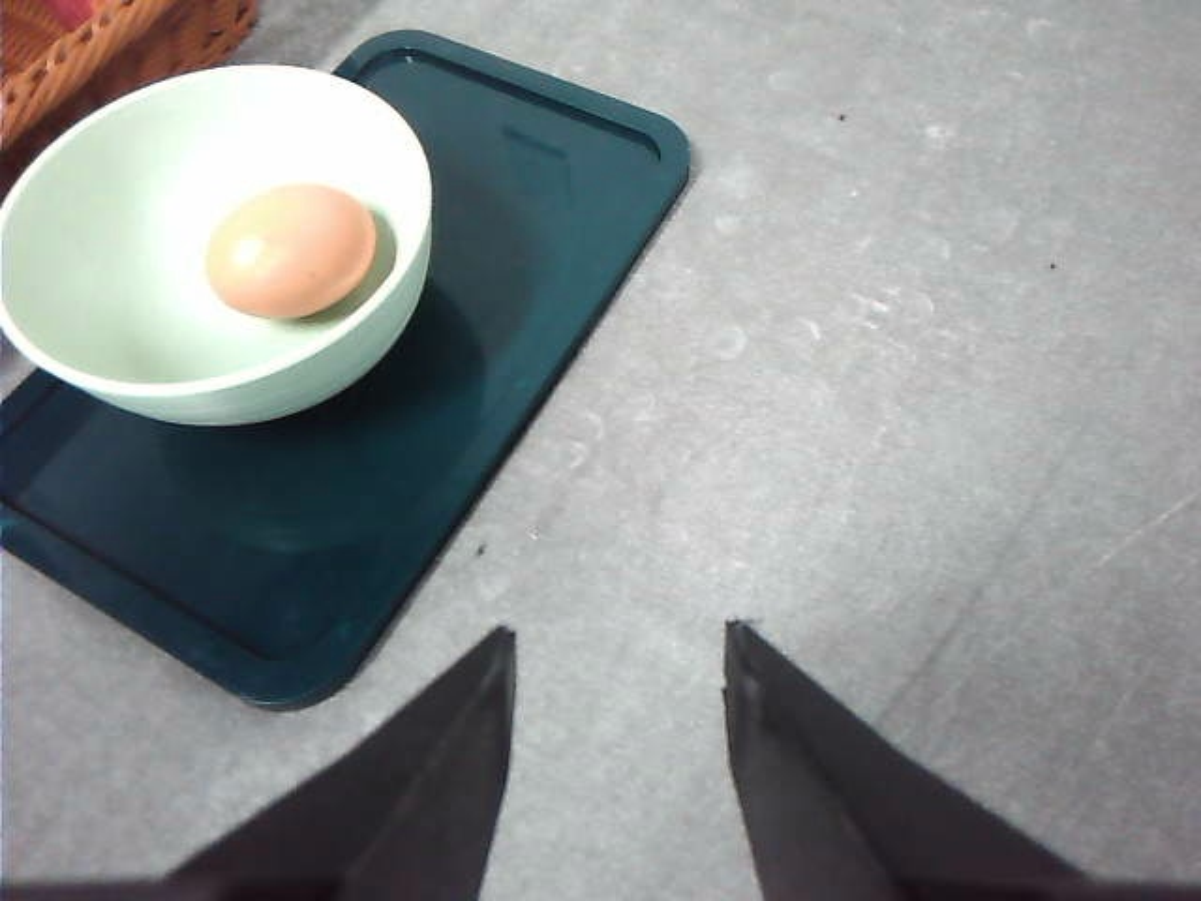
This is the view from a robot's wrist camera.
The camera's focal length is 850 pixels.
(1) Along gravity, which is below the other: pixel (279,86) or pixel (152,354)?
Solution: pixel (152,354)
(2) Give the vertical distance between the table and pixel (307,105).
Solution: ~0.053m
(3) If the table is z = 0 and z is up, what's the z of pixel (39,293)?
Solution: ~0.055m
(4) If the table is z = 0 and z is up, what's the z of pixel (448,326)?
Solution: ~0.000m
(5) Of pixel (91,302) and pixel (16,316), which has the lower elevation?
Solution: pixel (91,302)
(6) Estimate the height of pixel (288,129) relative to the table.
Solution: ~0.046m
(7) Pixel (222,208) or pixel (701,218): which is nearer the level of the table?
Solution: pixel (701,218)
